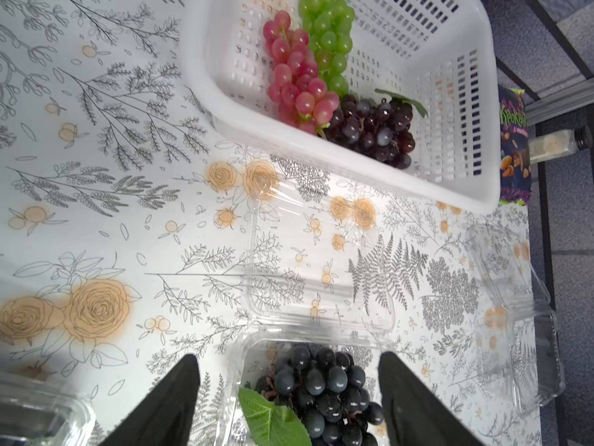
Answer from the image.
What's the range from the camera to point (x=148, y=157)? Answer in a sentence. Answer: In this image, the depth of point (x=148, y=157) is roughly 0.212 m.
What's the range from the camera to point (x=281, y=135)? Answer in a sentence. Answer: In this image, the depth of point (x=281, y=135) is roughly 0.160 m.
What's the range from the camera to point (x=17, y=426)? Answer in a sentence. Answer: In this image, the depth of point (x=17, y=426) is roughly 0.130 m.
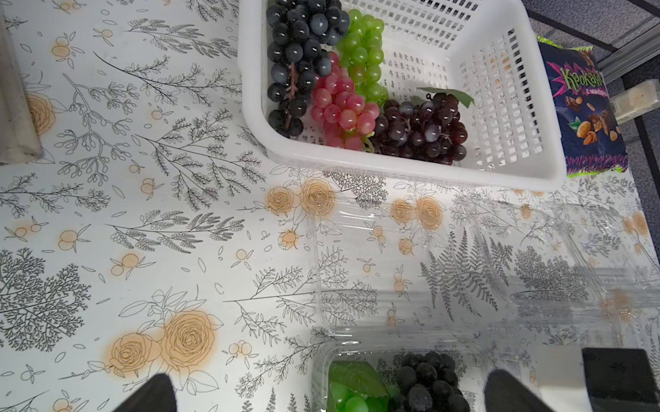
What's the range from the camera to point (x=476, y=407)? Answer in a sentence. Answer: In this image, the depth of point (x=476, y=407) is roughly 0.088 m.
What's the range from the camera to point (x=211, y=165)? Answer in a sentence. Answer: In this image, the depth of point (x=211, y=165) is roughly 0.311 m.
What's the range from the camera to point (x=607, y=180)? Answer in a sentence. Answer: In this image, the depth of point (x=607, y=180) is roughly 0.573 m.
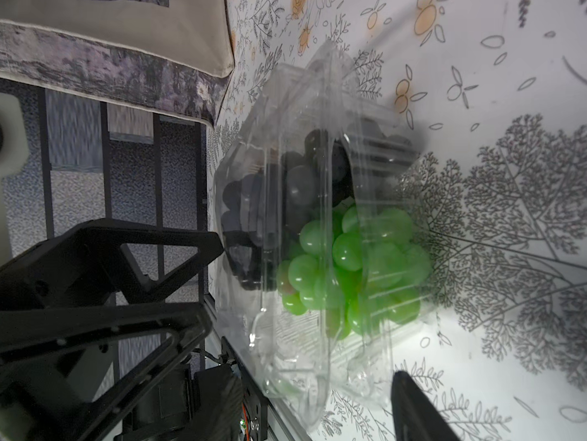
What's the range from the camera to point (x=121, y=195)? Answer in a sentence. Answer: In this image, the depth of point (x=121, y=195) is roughly 0.617 m.
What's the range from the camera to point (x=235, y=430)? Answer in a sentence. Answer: In this image, the depth of point (x=235, y=430) is roughly 0.088 m.
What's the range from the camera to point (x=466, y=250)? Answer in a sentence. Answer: In this image, the depth of point (x=466, y=250) is roughly 0.119 m.
